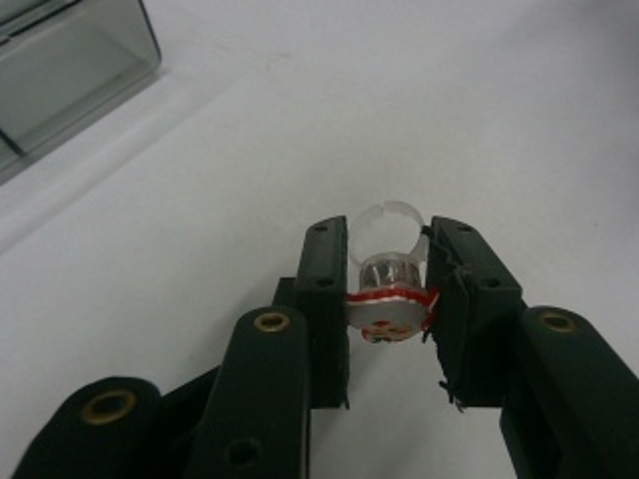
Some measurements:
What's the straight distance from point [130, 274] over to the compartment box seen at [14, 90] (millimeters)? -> Approx. 92 millimetres.
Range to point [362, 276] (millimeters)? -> Approx. 91 millimetres.
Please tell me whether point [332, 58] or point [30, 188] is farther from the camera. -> Point [332, 58].
